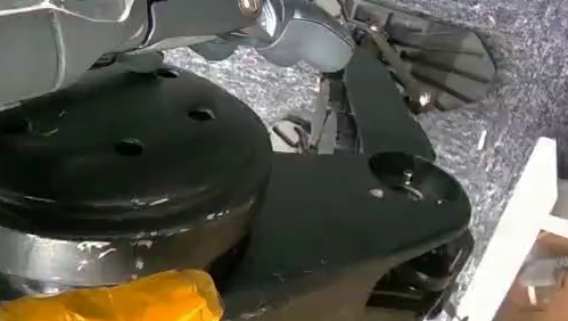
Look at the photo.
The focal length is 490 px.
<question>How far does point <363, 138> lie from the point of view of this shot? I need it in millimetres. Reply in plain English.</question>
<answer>The range from the camera to point <363, 138> is 143 mm.</answer>
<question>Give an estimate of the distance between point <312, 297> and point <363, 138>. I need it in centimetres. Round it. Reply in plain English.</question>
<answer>The Euclidean distance from point <312, 297> to point <363, 138> measures 7 cm.</answer>
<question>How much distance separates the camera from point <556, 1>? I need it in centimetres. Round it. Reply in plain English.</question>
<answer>Point <556, 1> has a depth from the camera of 22 cm.</answer>
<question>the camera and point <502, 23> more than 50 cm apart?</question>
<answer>No</answer>
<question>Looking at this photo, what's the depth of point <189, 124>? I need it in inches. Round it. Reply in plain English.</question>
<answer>Relative to the camera, point <189, 124> sits at a depth of 3 in.</answer>
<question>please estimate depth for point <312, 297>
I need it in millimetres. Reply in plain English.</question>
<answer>Relative to the camera, point <312, 297> sits at a depth of 83 mm.</answer>
